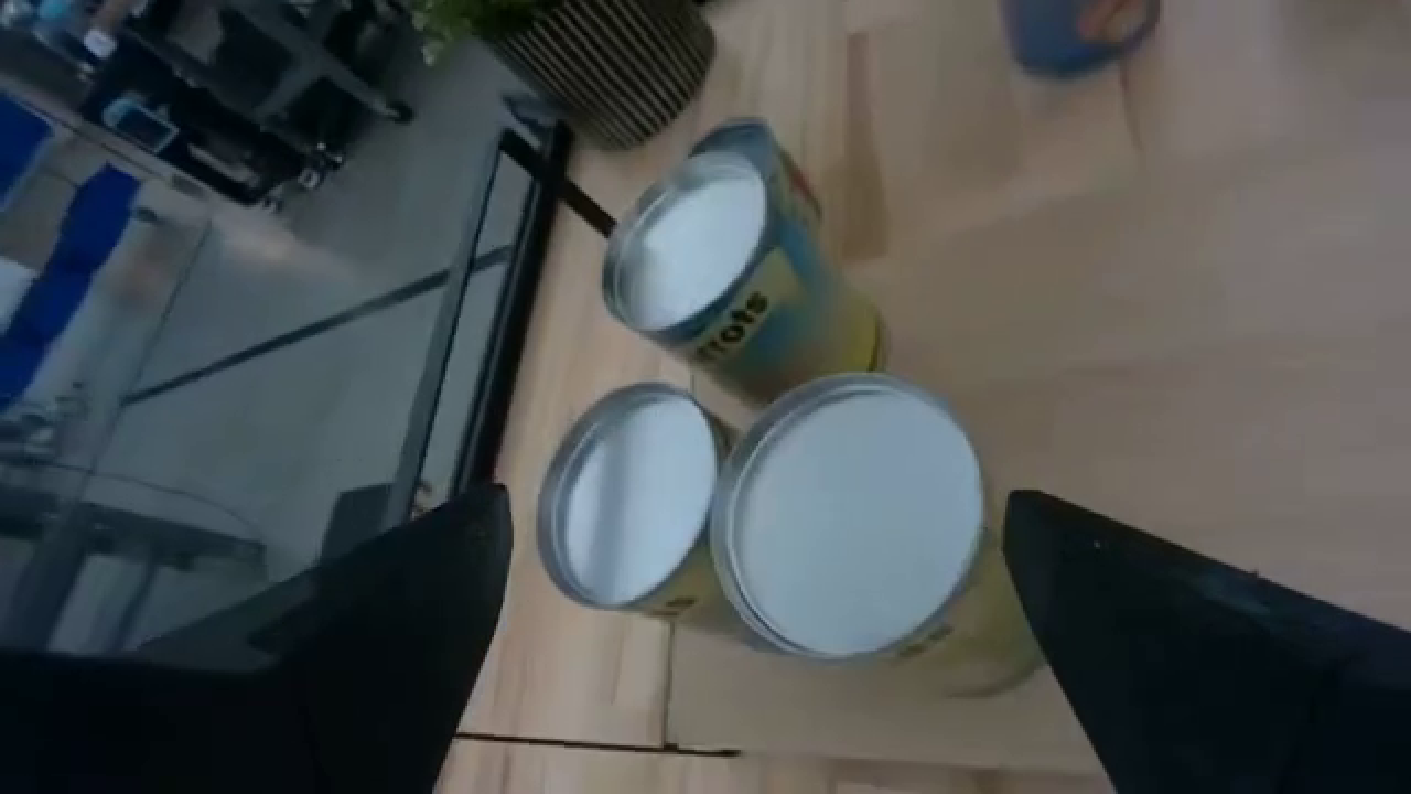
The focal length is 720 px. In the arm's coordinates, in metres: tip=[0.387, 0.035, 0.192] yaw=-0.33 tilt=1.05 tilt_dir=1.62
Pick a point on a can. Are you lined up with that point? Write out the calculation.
Can: pixel (860, 561)
Where the gripper would land if lowered straight down: (908, 619)
Gap right in the image ≈ -0.010 m
Gap up in the image ≈ 0.016 m
Image right, in the arm's axes = (cos(yaw), sin(yaw)) = (cos(-0.33), sin(-0.33)) = (0.946, -0.324)
Image up, in the arm's axes = (-sin(yaw), cos(yaw)) = (0.324, 0.946)
Move = gap right · image right + gap up · image up = -0.010 · (0.946, -0.324) + 0.016 · (0.324, 0.946) = (-0.004, 0.018) m
Target = tip + move = (0.387, 0.035) + (-0.004, 0.018) = (0.383, 0.053) m
Distance to move = √((-0.004)² + 0.018²) = 0.018 m
Lined up (within 0.02 m)? 0.018 < 0.02, so yes
